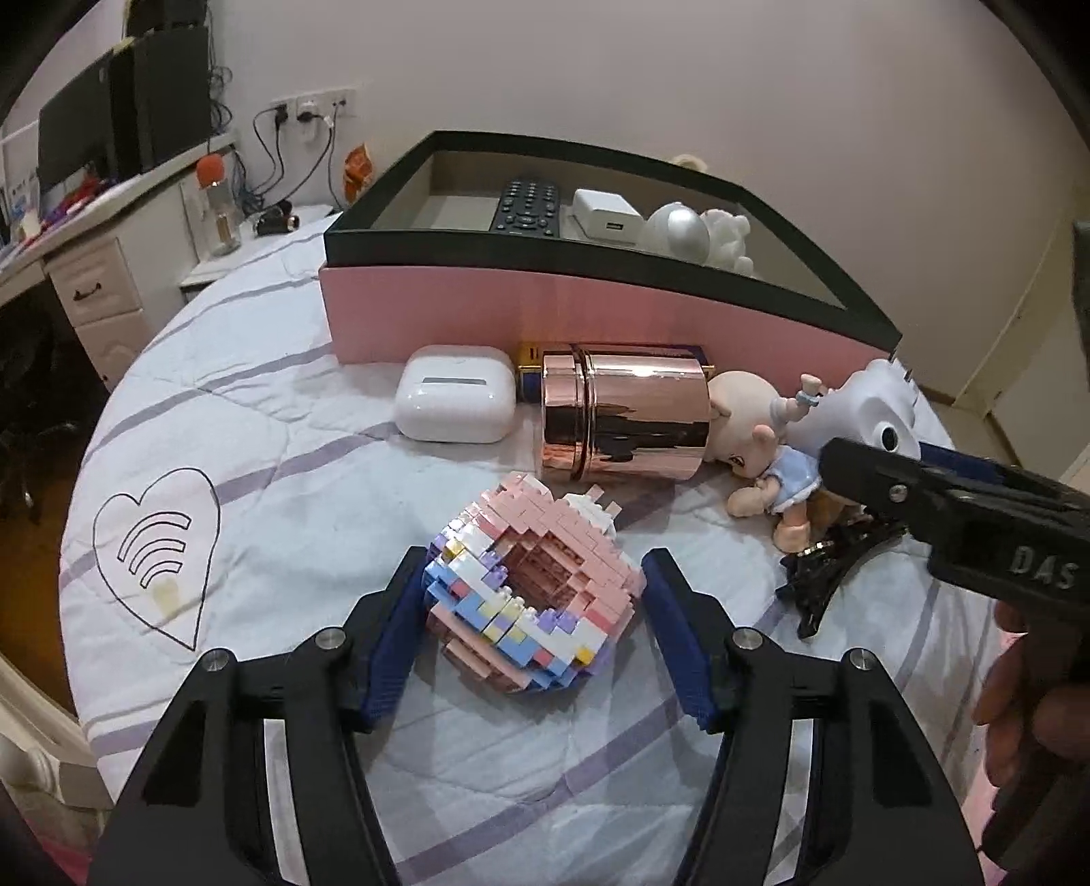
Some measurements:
Toward which side of the frame must the matte vinyl doll be moved to get to the smooth white earbud case at pixel (454,403)? Say left or right.
left

Considering only the vertical axis of the image, is the black-rimmed storage box at pixel (600,319) down or up from the knobbly pastel brick-built donut?
up

Relative to the knobbly pastel brick-built donut, is the matte vinyl doll on the left or the right in the image?
right

To place the knobbly pastel brick-built donut at the smooth white earbud case at pixel (454,403), would a person move it down or up in the picture?
up

